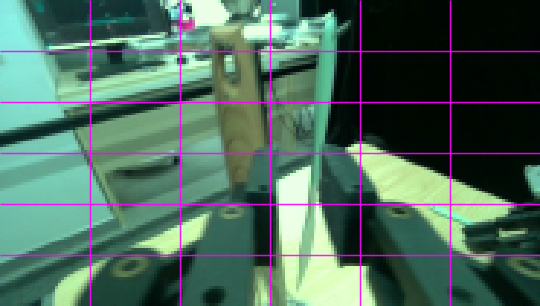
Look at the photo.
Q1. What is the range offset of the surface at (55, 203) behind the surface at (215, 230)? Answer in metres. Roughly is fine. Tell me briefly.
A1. By about 1.17 metres.

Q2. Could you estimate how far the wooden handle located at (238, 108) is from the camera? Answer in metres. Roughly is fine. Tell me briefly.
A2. 0.14 metres, roughly.

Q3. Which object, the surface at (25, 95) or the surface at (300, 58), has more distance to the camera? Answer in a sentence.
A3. That's the surface at (300, 58).

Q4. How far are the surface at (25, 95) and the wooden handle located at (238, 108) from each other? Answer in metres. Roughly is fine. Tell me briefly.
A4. Around 1.31 metres.

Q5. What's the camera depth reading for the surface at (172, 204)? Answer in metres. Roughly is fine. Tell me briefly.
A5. 1.59 metres, roughly.

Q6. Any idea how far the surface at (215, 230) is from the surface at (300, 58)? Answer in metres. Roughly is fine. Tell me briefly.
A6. About 1.74 metres apart.

